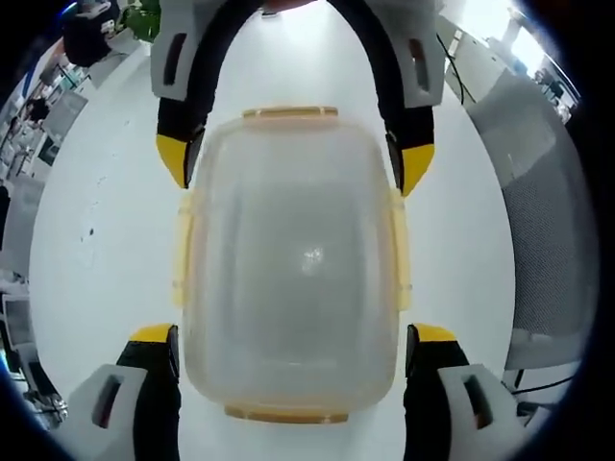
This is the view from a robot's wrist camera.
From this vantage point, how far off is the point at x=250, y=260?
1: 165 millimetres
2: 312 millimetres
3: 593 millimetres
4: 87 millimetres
1
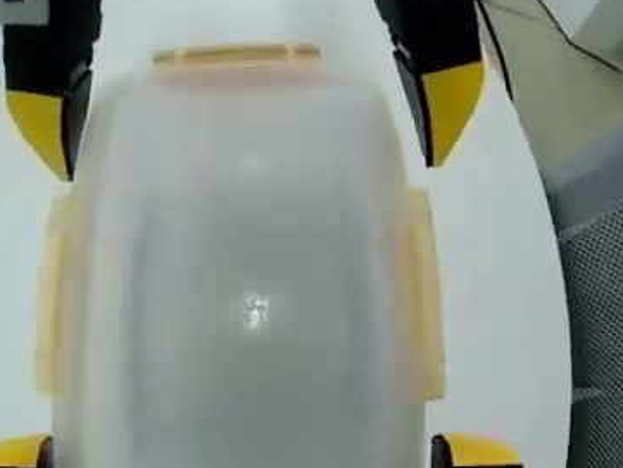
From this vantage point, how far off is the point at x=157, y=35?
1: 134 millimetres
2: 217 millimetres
2
